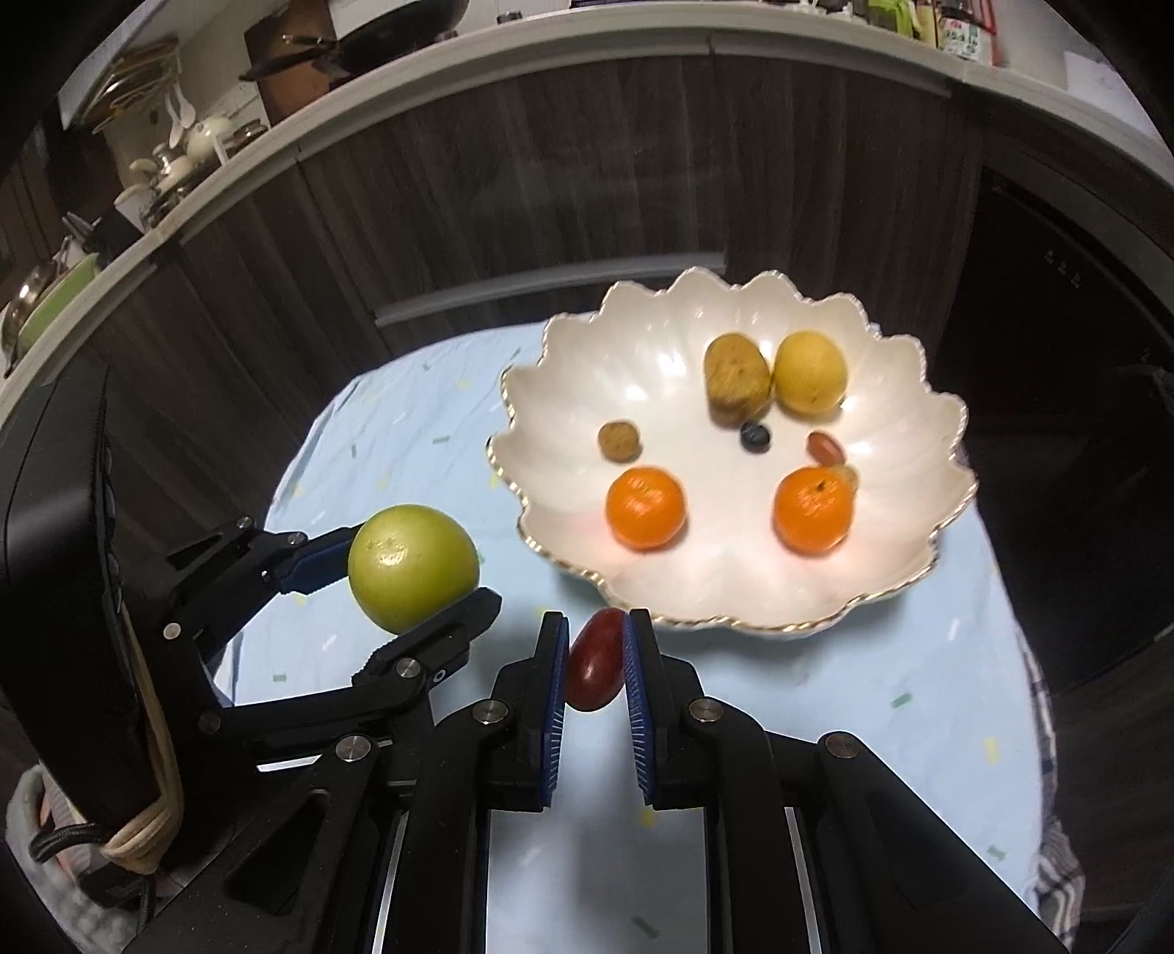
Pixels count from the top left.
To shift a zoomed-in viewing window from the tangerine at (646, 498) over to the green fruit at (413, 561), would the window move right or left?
Left.

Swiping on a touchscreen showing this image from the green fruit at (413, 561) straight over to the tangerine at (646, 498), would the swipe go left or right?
Right.

